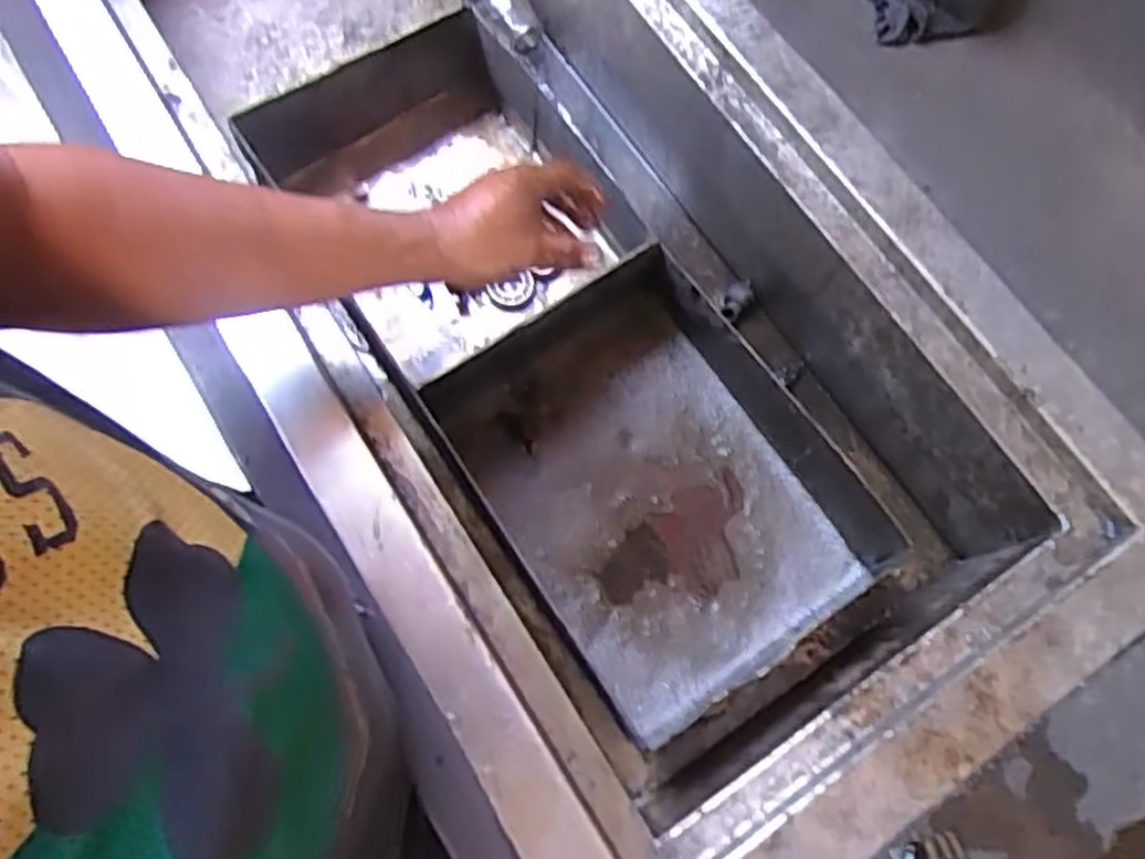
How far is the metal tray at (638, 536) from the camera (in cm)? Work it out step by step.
Opposite edges: (580, 296), (814, 668)
Actual span ≈ 39.2 cm
Apparent span = √((814 − 580)² + (668 − 296)²) = 439 px
Focal length ≈ 860 px
Distance from the camera = focal length × actual span ÷ apparent span = 860 × 39.2 ÷ 439 = 76.8 cm
